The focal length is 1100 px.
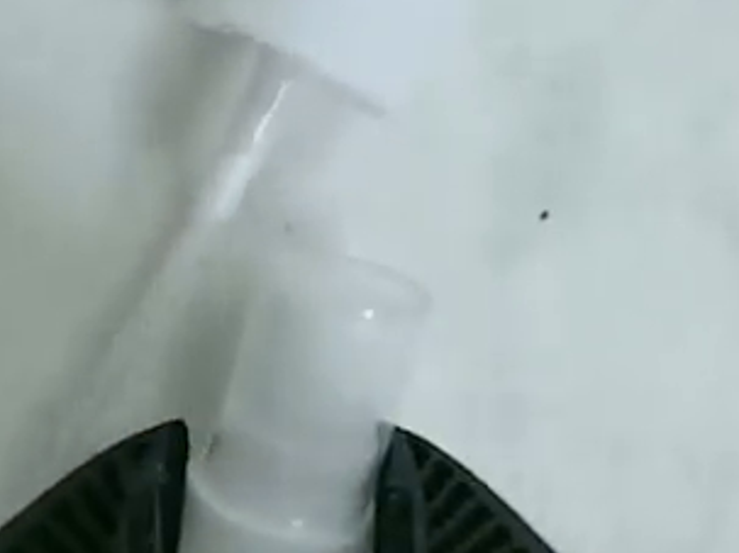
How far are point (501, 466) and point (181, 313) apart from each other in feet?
0.157

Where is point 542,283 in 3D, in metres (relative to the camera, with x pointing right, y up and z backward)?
(0.023, -0.001, -0.146)

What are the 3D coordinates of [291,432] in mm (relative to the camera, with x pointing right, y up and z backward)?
(-9, -18, -128)

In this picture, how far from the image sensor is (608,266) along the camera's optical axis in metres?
0.146

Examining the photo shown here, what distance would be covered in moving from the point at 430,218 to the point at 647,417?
0.133 ft

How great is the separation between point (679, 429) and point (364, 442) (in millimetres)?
47

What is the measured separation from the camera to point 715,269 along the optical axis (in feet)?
0.486

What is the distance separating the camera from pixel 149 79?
0.140 m

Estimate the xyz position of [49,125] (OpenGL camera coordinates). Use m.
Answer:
(-0.041, 0.019, -0.139)

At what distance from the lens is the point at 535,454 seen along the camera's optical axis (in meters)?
0.149

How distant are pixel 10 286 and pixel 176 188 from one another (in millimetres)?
25

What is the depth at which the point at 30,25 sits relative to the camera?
13.7cm

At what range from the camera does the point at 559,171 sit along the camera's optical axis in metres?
0.144

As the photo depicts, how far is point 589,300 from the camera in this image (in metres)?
0.147

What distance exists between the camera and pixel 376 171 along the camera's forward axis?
143mm

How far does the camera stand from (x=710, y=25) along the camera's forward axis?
0.143 m

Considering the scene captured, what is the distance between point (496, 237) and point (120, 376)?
53 mm

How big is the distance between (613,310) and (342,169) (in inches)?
1.59
